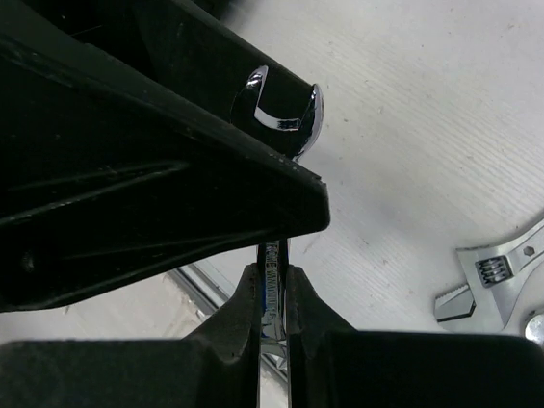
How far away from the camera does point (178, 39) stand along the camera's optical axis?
142 millimetres

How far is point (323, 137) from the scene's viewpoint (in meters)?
0.325

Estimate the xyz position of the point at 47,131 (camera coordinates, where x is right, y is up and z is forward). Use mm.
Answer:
(-46, 15, 78)

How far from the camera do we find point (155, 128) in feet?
0.257

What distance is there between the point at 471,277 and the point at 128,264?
257mm

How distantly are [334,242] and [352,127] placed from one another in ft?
0.320

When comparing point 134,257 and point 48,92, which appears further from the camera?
point 134,257

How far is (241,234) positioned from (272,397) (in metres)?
0.308

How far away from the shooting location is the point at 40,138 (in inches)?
3.11

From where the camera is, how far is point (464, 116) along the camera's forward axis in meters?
0.283

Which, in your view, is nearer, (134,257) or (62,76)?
(62,76)

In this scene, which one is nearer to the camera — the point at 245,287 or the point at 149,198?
the point at 149,198

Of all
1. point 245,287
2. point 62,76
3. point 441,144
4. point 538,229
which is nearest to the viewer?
point 62,76

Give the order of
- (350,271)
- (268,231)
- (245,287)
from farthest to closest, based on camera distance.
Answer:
1. (350,271)
2. (245,287)
3. (268,231)

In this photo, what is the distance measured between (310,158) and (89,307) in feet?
1.016

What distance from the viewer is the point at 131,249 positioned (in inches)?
3.73

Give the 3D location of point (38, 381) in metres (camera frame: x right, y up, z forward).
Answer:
(-0.020, -0.015, 0.032)

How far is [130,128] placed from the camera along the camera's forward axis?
0.078m

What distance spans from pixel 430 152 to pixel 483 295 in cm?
11.4

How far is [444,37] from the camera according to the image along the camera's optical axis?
28.6 cm

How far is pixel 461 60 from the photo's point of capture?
282 millimetres

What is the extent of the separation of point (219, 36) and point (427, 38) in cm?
21.4

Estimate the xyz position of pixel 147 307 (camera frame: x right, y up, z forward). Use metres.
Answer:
(-0.132, -0.110, 0.399)
